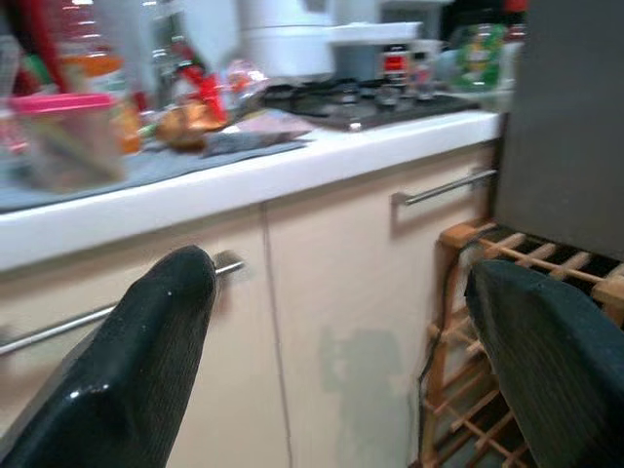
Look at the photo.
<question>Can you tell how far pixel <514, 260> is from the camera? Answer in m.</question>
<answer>0.541</answer>
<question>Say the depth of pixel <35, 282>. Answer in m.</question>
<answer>0.252</answer>
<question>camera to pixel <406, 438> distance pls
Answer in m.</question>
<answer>0.764</answer>
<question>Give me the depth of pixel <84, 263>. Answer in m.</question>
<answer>0.267</answer>
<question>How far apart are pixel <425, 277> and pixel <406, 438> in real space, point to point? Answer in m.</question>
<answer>0.374</answer>
